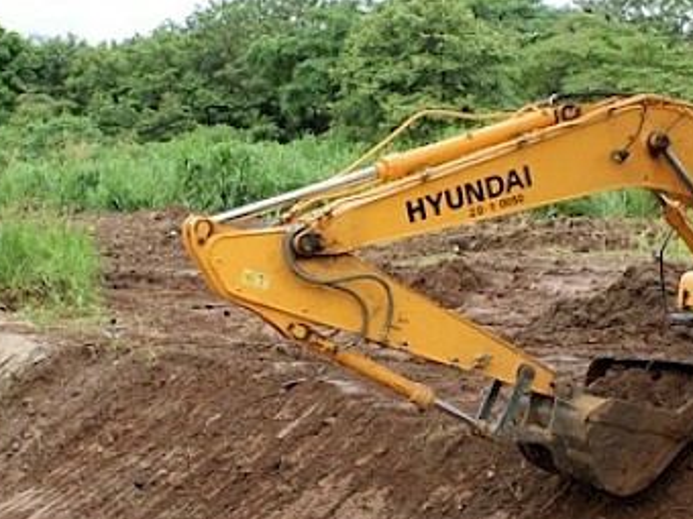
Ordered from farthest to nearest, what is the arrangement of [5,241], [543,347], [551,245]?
[551,245]
[5,241]
[543,347]

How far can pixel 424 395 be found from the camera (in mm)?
8986

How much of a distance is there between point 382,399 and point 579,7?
35.9 m

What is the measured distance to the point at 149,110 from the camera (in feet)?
140

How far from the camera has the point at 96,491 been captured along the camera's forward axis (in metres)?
12.1

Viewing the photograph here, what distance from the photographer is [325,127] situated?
128 ft

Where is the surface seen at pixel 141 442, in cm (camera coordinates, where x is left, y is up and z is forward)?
(170, -153, 1247)

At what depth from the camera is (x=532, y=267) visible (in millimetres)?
18276

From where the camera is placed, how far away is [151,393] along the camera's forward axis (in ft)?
43.1

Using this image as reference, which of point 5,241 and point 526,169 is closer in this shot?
point 526,169

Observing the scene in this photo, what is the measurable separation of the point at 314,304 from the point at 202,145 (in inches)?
955

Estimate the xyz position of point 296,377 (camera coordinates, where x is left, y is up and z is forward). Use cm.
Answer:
(42, -99, 1249)

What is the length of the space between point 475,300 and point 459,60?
15101mm

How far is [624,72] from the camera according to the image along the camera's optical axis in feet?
96.7

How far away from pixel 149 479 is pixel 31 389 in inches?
107

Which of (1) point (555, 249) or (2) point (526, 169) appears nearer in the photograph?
(2) point (526, 169)

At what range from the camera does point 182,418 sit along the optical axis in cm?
1253

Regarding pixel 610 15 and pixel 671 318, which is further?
pixel 610 15

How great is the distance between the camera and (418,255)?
19.9 m

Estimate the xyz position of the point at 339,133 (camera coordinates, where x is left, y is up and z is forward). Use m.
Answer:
(0.15, 2.76, 32.66)

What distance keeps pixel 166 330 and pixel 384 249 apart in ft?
19.1

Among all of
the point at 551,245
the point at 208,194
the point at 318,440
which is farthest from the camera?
the point at 208,194

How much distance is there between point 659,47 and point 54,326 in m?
19.1
